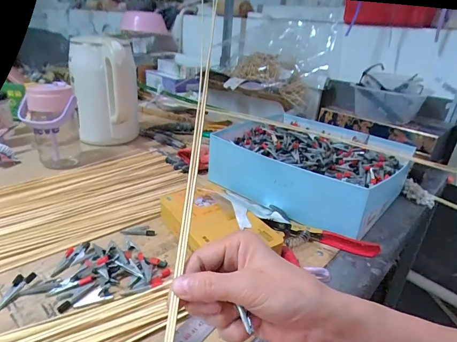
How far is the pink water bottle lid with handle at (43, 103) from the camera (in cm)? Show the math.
Edge pixels: (19, 105), (76, 105)
Real span ≈ 10.8 cm
Apparent span = 76 − 19 = 57 px
Focal length ≈ 310 px
Depth = focal length × real span ÷ apparent span = 310 × 10.8 ÷ 57 = 58.7 cm
